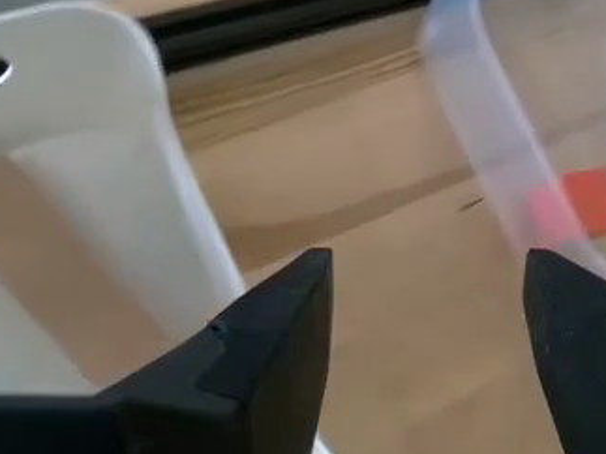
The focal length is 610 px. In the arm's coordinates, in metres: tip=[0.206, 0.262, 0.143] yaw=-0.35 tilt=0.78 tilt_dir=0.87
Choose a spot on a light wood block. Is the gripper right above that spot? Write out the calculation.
Light wood block: at (15, 214)
Where the gripper would land: (287, 355)
Offset right in the image ≈ -0.108 m
Offset up in the image ≈ 0.049 m
Image right, in the arm's axes = (cos(yaw), sin(yaw)) = (cos(-0.35), sin(-0.35)) = (0.939, -0.343)
Image up, in the arm's axes = (-sin(yaw), cos(yaw)) = (0.343, 0.939)
Move = offset right · image right + offset up · image up = -0.108 · (0.939, -0.343) + 0.049 · (0.343, 0.939) = (-0.085, 0.083) m
New position = tip + move = (0.206, 0.262) + (-0.085, 0.083) = (0.121, 0.345) m
Length of the move = √((-0.085)² + 0.083²) = 0.119 m
Lined up (within 0.02 m)? 0.119 ≥ 0.02, so no
